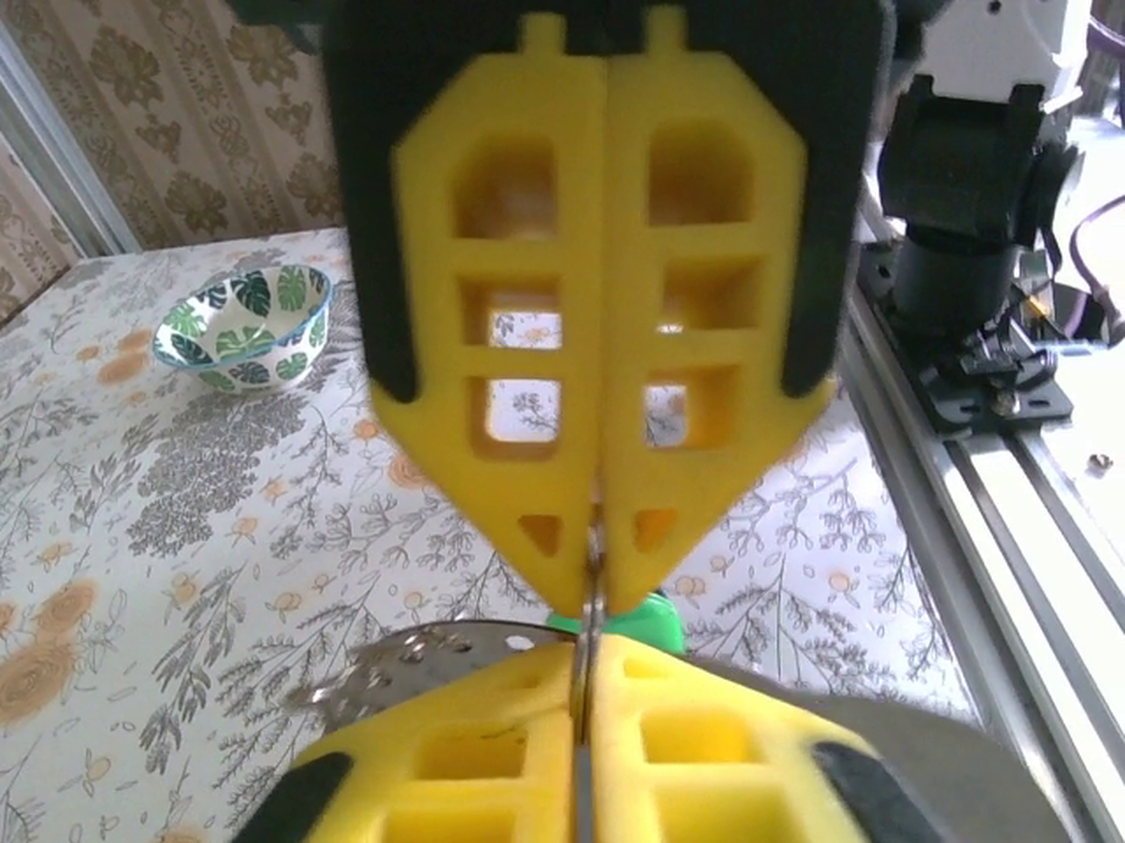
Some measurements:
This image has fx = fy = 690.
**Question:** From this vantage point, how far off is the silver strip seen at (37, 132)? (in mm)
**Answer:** 667 mm

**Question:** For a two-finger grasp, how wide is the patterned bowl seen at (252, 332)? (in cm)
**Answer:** 11.9 cm

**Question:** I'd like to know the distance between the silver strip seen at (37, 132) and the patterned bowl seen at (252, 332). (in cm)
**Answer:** 38.6 cm

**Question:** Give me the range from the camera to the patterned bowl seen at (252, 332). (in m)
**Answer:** 0.517 m

